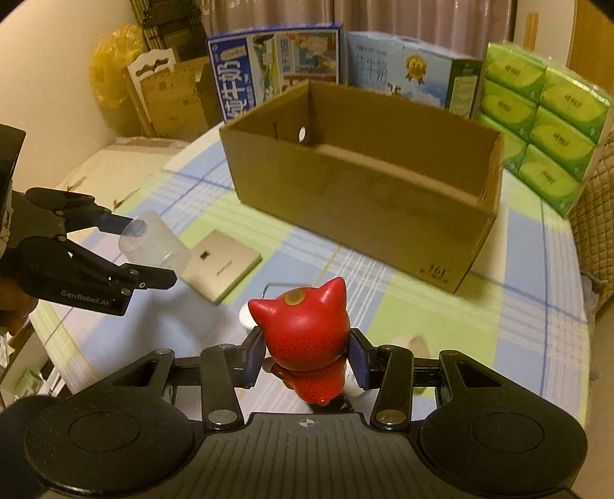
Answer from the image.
Depth reading at pixel [390, 219]?
28.1 centimetres
does pixel [79, 334] exceed 59 centimetres in distance from the camera
nope
Say the depth of pixel [489, 201].
24.8 centimetres
Is pixel [497, 69] in front of pixel [173, 456], as seen from the camera?
nope
how far pixel [497, 69] from pixel [489, 201]
36.3 centimetres
Are the camera and pixel [243, 118] separated by more than 18 centimetres?
yep
